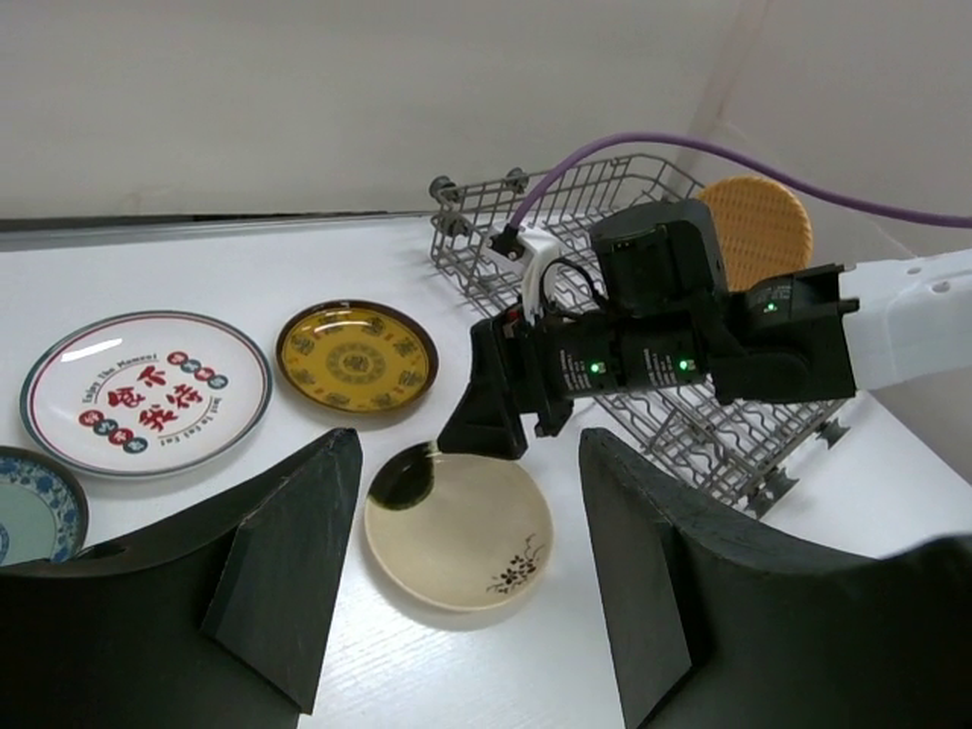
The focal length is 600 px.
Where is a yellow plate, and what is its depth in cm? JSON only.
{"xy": [353, 356], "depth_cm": 57.5}
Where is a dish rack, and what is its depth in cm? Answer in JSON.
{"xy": [726, 451], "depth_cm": 54.9}
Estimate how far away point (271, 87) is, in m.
0.617
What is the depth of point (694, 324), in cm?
34.3
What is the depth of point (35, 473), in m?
0.411
